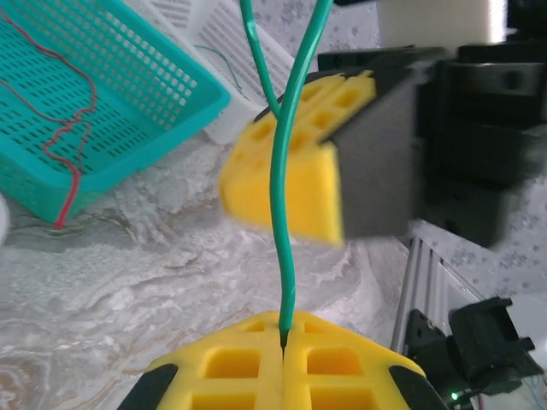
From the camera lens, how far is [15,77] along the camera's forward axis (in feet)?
1.22

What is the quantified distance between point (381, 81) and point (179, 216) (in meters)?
0.32

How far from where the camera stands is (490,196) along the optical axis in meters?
0.11

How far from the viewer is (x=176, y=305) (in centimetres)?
32.2

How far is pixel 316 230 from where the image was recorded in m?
0.10

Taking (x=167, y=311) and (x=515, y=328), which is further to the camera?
(x=515, y=328)

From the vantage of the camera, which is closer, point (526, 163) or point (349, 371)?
point (349, 371)

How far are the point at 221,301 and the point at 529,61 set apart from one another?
32.1cm

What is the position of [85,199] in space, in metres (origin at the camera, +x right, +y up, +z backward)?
(-0.172, 0.005, -0.297)

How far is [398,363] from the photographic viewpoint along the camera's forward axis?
64mm

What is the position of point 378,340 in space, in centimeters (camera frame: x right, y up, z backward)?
(13.5, -18.1, -44.8)

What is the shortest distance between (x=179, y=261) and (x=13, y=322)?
0.14m

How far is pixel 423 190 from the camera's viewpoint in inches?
5.08

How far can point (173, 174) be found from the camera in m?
0.42

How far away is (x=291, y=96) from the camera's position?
70mm

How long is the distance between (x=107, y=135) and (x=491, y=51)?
39.8cm

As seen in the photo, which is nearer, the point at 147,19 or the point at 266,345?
the point at 266,345

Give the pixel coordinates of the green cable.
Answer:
(278, 196)
